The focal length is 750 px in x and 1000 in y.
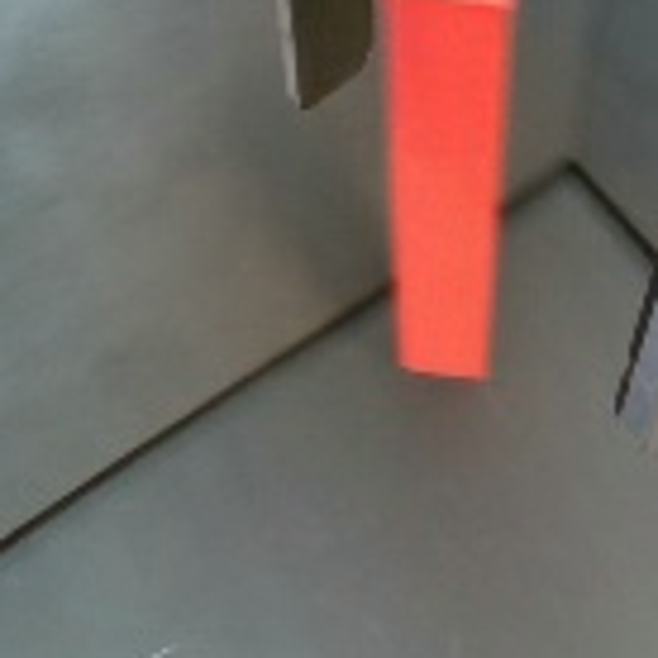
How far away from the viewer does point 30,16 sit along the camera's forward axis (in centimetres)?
32.1

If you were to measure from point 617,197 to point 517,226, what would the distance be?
5.4cm

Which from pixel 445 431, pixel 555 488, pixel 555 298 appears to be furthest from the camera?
pixel 555 298

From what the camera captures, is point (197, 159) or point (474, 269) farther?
point (197, 159)

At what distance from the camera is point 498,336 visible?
36.1 cm

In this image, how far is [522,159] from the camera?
0.394 metres

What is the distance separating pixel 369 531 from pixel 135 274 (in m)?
0.132

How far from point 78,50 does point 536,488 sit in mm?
239

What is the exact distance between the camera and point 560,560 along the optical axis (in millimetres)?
302

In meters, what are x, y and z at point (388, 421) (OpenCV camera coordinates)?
(0.028, 0.032, 0.345)

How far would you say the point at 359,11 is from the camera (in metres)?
0.164

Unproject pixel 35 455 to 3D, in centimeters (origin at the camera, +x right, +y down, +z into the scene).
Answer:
(-12.3, 4.0, 33.1)

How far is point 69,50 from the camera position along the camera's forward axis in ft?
1.068

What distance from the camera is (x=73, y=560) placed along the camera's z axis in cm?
32.9

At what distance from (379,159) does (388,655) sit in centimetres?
17.6

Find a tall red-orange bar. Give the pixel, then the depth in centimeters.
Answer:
(450,154), 27.5 centimeters

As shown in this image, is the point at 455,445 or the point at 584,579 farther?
the point at 455,445

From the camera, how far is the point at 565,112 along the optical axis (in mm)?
400
